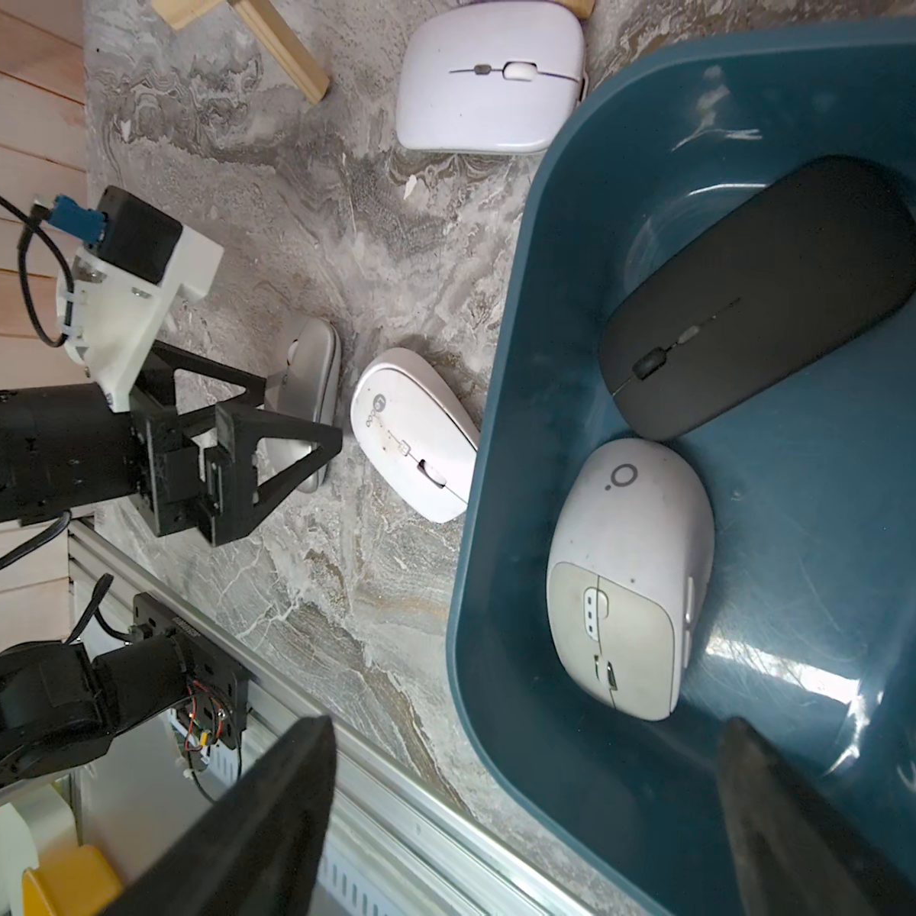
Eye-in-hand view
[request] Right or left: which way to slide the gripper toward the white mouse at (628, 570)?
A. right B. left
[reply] A
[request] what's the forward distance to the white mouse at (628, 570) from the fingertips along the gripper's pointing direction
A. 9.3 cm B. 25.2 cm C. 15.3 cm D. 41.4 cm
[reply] A
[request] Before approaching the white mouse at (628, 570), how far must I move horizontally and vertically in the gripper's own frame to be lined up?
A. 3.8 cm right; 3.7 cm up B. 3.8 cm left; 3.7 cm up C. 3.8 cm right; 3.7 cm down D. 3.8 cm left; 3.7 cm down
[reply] C
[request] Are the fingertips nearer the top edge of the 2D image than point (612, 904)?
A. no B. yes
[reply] B
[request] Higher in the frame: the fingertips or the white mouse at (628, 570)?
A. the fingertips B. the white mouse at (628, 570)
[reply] B
